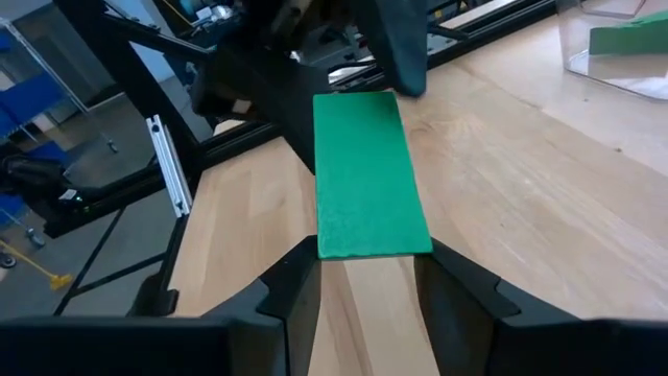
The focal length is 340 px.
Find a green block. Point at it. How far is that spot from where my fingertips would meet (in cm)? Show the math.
Where the fingertips would meet: pixel (368, 247), depth ~ 10.9 cm
Green block: pixel (372, 222), depth ~ 9.3 cm
Ahead = object depth - fingertip depth = 9.3 - 10.9 = -1.6 cm
Right of the fingertips ~ -0.1 cm
Down from the fingertips ~ -0.9 cm
Straight-line distance = sqrt(ahead**2 + right**2 + down**2) = sqrt((-1.6)**2 + (-0.1)**2 + (-0.9)**2) = 1.8 cm
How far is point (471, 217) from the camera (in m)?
0.27
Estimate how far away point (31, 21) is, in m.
3.42
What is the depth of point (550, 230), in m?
0.23
